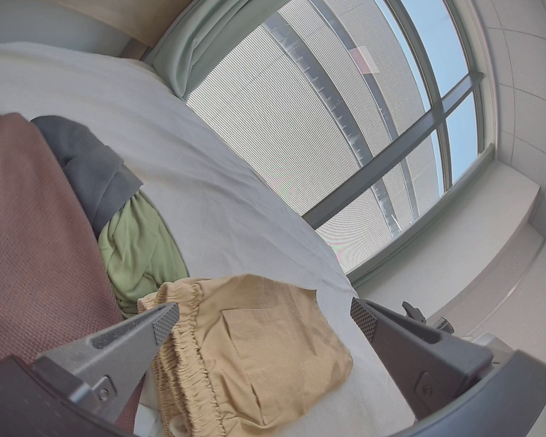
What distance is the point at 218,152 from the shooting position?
0.686 metres

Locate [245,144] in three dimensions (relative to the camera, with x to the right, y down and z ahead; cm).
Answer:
(-17.2, -47.1, 109.9)

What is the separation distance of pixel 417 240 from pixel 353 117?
156.5 cm

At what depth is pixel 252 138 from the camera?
3.571 feet

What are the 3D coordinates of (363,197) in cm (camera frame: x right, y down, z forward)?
(79.5, -17.9, 150.4)

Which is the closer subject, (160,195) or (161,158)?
(160,195)

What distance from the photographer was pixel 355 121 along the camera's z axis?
1.183m

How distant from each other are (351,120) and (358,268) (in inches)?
60.13

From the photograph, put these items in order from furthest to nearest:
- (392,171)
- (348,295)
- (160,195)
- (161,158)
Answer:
(392,171)
(348,295)
(161,158)
(160,195)

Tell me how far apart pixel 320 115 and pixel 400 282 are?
183.5 cm

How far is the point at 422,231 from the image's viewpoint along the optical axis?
171.6 cm

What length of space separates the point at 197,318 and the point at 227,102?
1100 millimetres

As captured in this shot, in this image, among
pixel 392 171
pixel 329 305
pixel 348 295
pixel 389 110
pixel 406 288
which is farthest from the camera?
pixel 406 288

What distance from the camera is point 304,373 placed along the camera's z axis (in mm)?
212

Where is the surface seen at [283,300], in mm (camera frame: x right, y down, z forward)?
(22, 156, 333)

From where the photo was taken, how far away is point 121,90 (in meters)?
0.297

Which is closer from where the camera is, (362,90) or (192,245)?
(192,245)

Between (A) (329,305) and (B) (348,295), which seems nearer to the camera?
(A) (329,305)

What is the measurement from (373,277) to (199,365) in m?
2.247

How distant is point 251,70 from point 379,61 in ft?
3.082

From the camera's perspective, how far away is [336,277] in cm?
100.2

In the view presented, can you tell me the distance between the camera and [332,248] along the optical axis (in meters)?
1.767

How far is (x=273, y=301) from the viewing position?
11.62 inches
